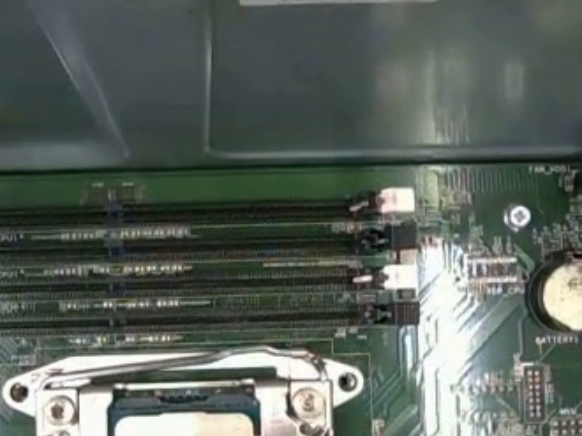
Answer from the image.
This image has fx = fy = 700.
The 3D distance between the coin battery near <574, 288> and the case wall near <9, 30> comes to 16.6cm.
The case wall near <9, 30> is at a depth of 11.0cm.
The surface at <242, 292> appears at a camera distance of 19.9cm.
Measured point to point, the surface at <431, 373> and the cpu cover near <187, 373> are 7.1cm apart.
Measured from the camera, the cpu cover near <187, 373> is 19.3cm away.
